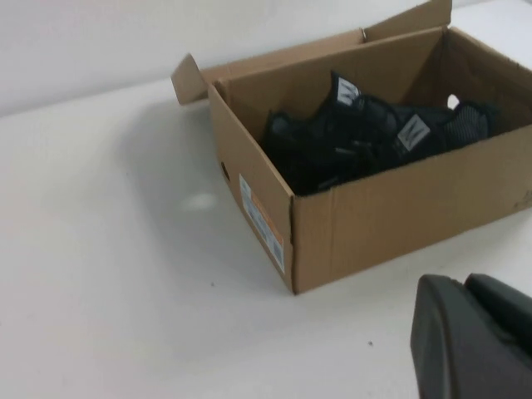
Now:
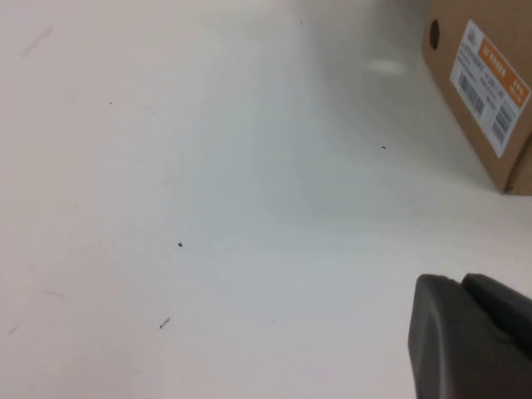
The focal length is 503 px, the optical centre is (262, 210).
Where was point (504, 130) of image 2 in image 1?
[280, 258]
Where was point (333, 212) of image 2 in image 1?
[186, 358]
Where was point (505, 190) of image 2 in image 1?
[295, 293]
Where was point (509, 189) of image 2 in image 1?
[296, 293]
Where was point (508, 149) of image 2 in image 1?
[285, 270]
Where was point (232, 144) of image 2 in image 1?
[100, 324]
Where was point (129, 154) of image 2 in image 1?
[24, 367]
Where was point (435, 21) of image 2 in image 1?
[222, 162]
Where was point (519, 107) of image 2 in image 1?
[281, 246]
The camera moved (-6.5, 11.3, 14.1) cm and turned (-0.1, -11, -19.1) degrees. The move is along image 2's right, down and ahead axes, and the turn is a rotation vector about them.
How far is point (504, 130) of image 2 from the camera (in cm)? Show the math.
Same point in image 1: (280, 258)
Lens distortion: small
Corrected for the turn = (280, 258) rotated by (0.1, 11, 19.1) degrees = (360, 278)
Disparity in y = 278 - 130 = 148 px
Pixels from centre = 278 - 210 = 68 px
Depth = (focal length * move down - pixels from centre * move ahead) / disparity = (503 * 11.3 - 68 * 14.1) / 148 = (5683.9 - 958.8) / 148 = 4725.1 / 148 = 31.9 cm
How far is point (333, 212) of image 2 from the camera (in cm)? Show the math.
Same point in image 1: (186, 358)
Lens distortion: small
Corrected for the turn = (186, 358) rotated by (0.1, 11, 19.1) degrees = (238, 338)
Disparity in y = 338 - 212 = 126 px
Pixels from centre = 338 - 210 = 128 px
Depth = (focal length * move down - pixels from centre * move ahead) / disparity = (503 * 11.3 - 128 * 14.1) / 126 = (5683.9 - 1804.8) / 126 = 3879.1 / 126 = 30.8 cm
